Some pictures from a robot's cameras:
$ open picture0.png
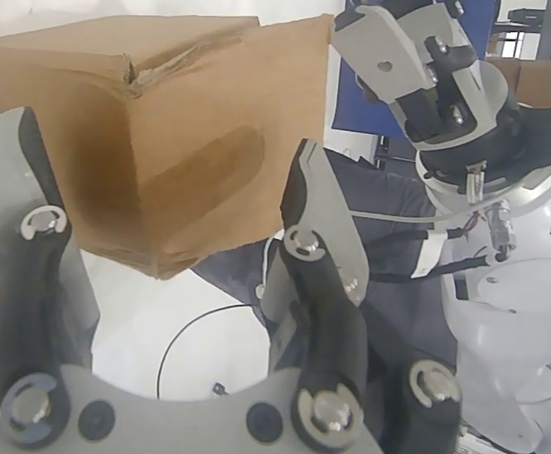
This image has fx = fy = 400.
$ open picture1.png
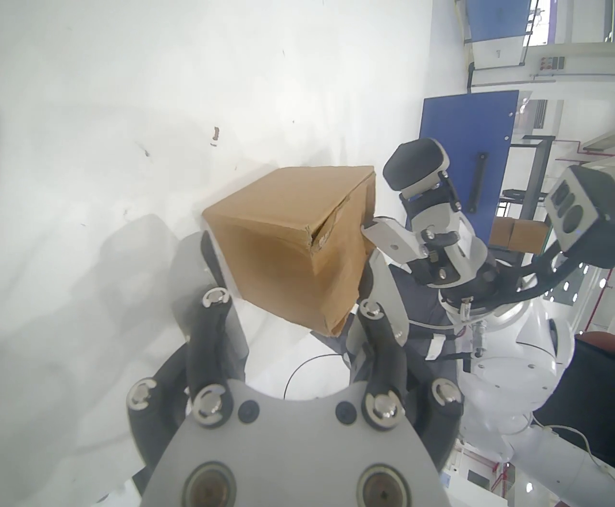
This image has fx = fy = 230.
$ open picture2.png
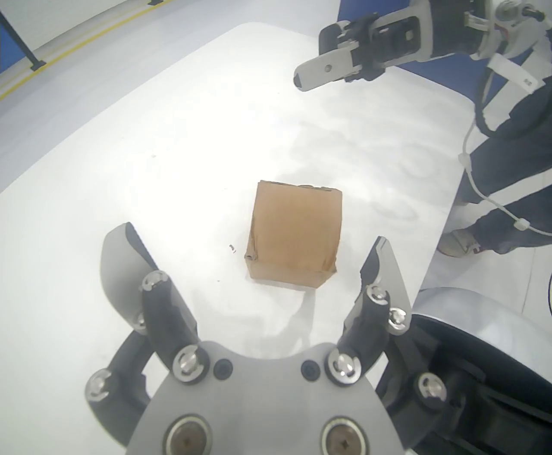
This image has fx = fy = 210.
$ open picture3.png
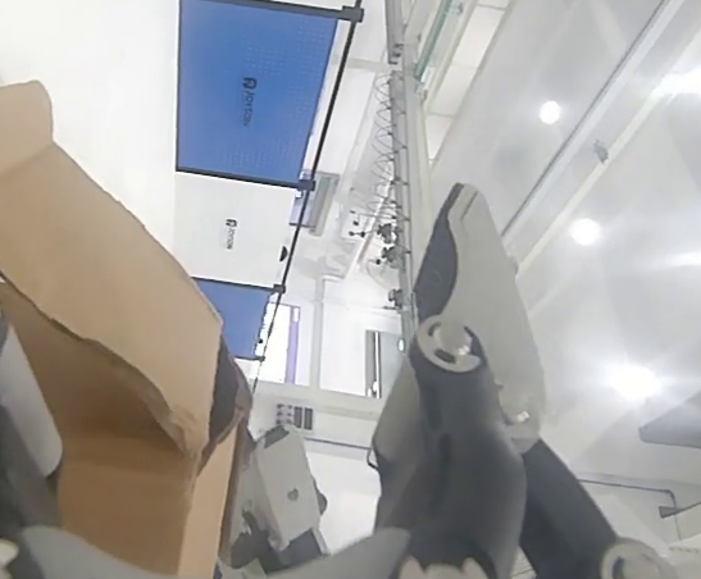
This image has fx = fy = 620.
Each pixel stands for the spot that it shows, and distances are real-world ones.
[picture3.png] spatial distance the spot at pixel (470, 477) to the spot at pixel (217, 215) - 456.7 cm
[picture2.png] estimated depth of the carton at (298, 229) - 17.2 cm
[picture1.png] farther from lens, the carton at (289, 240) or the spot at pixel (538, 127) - the spot at pixel (538, 127)
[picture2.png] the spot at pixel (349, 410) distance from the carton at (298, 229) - 12.9 cm
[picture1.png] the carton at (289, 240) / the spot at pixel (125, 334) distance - 10.4 cm
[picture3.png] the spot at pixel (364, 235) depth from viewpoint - 753.3 cm
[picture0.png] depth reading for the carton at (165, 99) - 10.5 cm
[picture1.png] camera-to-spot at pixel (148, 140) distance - 11.4 cm
